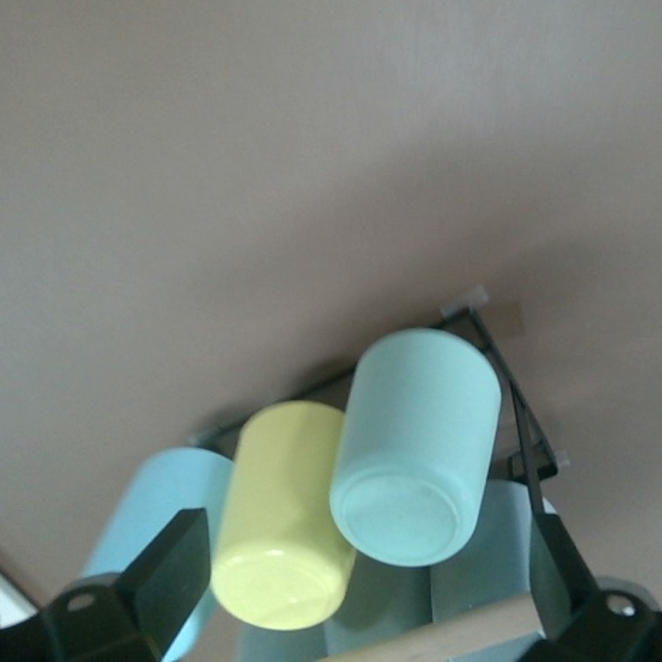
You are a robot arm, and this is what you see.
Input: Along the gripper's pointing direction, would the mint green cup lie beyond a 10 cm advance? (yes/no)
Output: no
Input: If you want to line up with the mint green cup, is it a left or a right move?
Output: right
